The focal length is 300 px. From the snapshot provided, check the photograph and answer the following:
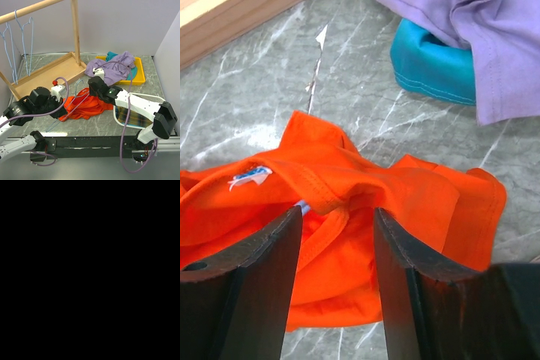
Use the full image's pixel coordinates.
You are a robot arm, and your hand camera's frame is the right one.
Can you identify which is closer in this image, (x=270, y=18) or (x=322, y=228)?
(x=322, y=228)

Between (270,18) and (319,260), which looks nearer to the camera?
(319,260)

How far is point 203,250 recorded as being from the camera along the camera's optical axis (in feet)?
0.76

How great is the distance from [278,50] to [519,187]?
11.36 inches

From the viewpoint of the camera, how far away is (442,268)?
75mm

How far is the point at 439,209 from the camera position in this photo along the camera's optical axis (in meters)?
0.19

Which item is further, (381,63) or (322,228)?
(381,63)

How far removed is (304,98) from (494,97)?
7.23 inches

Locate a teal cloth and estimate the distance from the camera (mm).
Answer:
(434,64), 242 mm

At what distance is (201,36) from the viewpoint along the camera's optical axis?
0.29 meters

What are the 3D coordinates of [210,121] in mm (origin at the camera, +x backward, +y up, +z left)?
(-319, 65, 166)

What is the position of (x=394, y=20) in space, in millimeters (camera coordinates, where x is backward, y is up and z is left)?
(-310, 169, -36)

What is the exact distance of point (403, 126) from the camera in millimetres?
305

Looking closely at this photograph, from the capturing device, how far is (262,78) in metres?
0.32

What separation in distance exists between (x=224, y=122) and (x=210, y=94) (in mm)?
37

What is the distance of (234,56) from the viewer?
32.0 cm

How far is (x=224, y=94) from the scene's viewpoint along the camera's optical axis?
1.048ft

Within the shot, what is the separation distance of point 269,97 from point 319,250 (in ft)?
0.61
